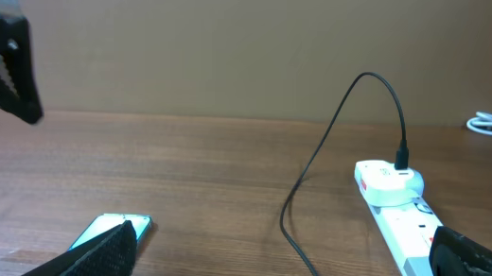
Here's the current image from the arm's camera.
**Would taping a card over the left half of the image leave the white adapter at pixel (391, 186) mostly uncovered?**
yes

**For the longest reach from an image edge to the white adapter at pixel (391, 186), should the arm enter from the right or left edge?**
left

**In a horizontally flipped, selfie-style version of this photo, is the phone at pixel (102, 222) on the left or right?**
right

